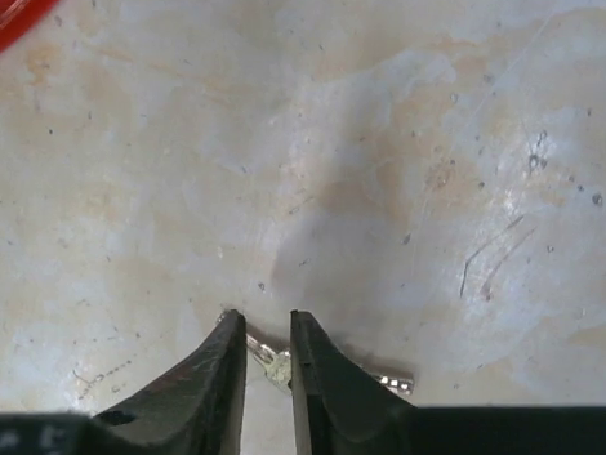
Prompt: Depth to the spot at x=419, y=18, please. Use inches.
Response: about 5.6 inches

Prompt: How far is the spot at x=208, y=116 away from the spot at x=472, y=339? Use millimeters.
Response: about 111 millimeters

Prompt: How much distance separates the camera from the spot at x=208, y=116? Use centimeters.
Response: about 16.1 centimeters

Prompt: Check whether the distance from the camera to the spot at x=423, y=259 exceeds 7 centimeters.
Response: yep

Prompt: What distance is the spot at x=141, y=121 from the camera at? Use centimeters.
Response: about 16.5 centimeters

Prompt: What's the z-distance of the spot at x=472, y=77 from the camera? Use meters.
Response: about 0.145 meters

